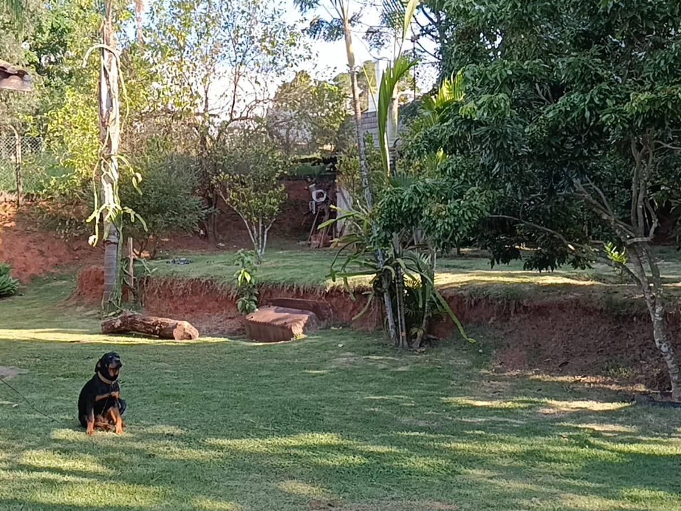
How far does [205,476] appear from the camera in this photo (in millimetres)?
4621

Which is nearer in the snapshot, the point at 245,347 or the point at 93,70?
the point at 245,347

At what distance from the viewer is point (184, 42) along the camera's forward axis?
20532 millimetres

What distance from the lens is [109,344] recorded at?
1024 cm

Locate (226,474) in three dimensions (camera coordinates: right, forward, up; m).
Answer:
(-0.69, 4.67, -1.33)

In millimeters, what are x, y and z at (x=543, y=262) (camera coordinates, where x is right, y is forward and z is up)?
(2050, 7895, -69)

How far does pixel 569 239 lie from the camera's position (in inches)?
301

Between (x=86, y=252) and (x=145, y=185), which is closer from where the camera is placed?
(x=145, y=185)

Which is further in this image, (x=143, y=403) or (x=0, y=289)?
(x=0, y=289)

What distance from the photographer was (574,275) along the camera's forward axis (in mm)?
10316

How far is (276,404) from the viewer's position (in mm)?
6689

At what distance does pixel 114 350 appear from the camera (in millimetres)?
9493

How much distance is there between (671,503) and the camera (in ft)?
14.0

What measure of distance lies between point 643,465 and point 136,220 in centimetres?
1174

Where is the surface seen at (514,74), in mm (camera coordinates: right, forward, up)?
(1375, 6188, 1435)

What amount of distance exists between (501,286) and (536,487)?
208 inches

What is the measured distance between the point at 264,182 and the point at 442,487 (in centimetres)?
1377

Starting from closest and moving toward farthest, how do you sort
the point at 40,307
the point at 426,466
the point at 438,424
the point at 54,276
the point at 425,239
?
the point at 426,466, the point at 438,424, the point at 425,239, the point at 40,307, the point at 54,276

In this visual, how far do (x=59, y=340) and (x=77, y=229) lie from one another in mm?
8514

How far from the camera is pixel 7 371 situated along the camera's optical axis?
7.89 meters

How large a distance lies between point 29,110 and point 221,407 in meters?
20.2

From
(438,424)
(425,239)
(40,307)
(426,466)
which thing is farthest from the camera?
(40,307)

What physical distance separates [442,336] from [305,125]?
13.9 metres
